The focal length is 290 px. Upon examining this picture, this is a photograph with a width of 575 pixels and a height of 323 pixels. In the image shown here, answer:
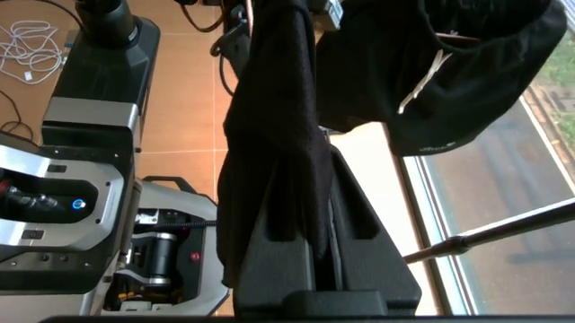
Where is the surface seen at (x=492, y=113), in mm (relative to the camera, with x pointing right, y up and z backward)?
(437, 101, -612)

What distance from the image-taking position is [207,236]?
101.9 cm

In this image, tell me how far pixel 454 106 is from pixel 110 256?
0.701 m

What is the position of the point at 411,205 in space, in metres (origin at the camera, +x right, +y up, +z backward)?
(0.592, -0.209, -1.381)

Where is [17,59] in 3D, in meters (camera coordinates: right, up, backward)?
(-1.393, 0.526, -1.484)

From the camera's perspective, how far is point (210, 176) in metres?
1.351

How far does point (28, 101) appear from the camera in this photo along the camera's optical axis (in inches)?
54.82

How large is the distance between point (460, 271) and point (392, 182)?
47.4 cm

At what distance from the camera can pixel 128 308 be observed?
3.031ft

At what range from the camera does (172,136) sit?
1.416m

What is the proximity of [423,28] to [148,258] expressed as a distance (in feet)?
3.361

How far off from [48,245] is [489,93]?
2.674ft

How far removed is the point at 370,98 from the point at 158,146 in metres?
1.074

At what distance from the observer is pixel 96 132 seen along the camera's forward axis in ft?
1.617

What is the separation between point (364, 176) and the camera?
4.670ft

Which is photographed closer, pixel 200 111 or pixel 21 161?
pixel 21 161

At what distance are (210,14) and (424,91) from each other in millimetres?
1627

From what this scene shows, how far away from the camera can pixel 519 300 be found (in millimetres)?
1082

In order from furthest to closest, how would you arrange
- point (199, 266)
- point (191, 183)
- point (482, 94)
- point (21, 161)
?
1. point (191, 183)
2. point (199, 266)
3. point (482, 94)
4. point (21, 161)

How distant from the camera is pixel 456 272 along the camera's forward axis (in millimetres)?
1253

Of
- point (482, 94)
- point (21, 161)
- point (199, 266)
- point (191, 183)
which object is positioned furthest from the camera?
point (191, 183)

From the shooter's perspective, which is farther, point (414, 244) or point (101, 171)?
point (414, 244)

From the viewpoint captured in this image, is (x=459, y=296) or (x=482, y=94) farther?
(x=459, y=296)
